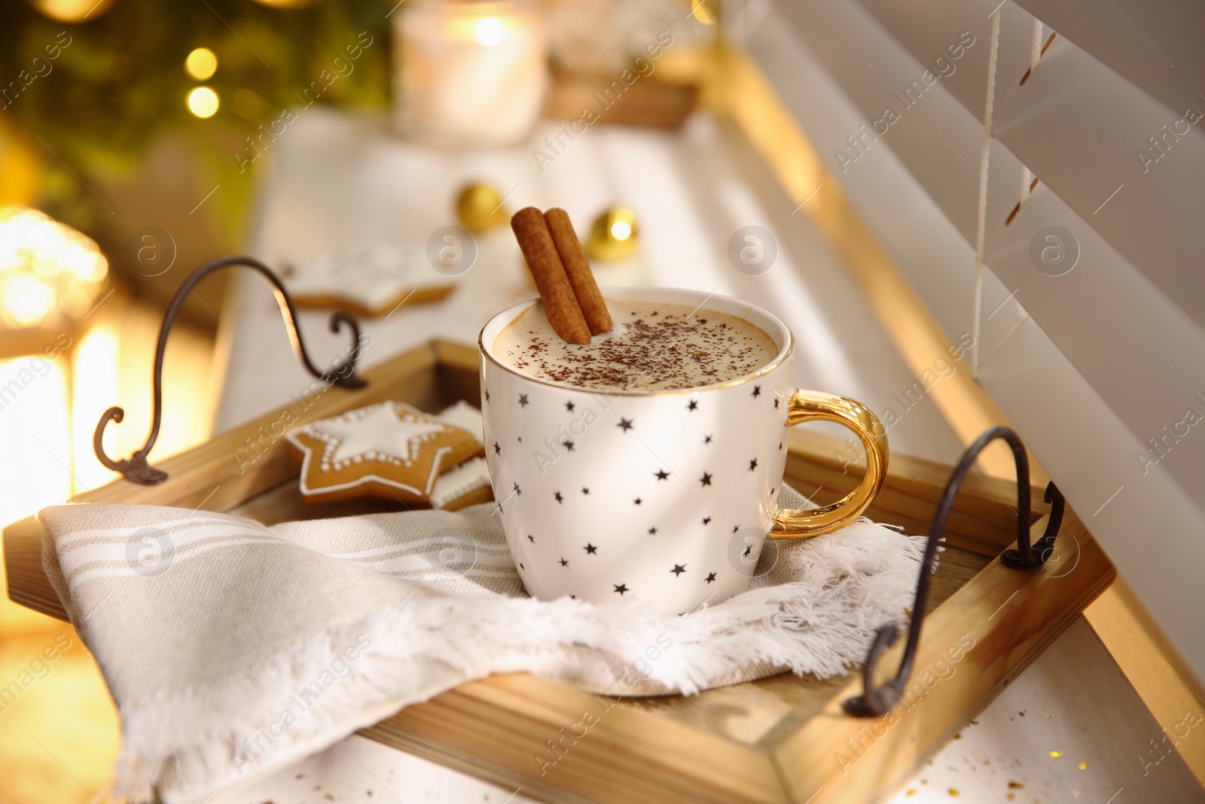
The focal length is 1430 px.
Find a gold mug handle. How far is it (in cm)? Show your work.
Pixel: (874, 463)
Edge pixels: (817, 536), (849, 399)
Apparent size = √((849 - 817)² + (536 - 399)²) = 141 px
Physical size ≈ 4.1 cm
Depth = focal length · physical size / apparent size = 1430 · 4.1 / 141 = 41.6 cm
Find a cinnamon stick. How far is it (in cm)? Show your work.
Pixel: (550, 276)
Edge pixels: (522, 209), (578, 343)
Apparent size = √((578 - 522)² + (343 - 209)²) = 145 px
Physical size ≈ 4.4 cm
Depth = focal length · physical size / apparent size = 1430 · 4.4 / 145 = 43.4 cm
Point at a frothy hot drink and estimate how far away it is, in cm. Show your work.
Pixel: (640, 347)
Edge pixels: (493, 350), (777, 347)
Apparent size = √((777 - 493)² + (350 - 347)²) = 284 px
Physical size ≈ 8.5 cm
Depth = focal length · physical size / apparent size = 1430 · 8.5 / 284 = 42.8 cm
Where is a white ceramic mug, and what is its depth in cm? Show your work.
Pixel: (656, 472)
Edge pixels: (493, 486), (887, 453)
Apparent size = √((887 - 493)² + (486 - 453)²) = 395 px
Physical size ≈ 11.1 cm
Depth = focal length · physical size / apparent size = 1430 · 11.1 / 395 = 40.2 cm
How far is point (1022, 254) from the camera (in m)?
0.446
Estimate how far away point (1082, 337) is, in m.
0.408
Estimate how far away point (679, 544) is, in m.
0.401
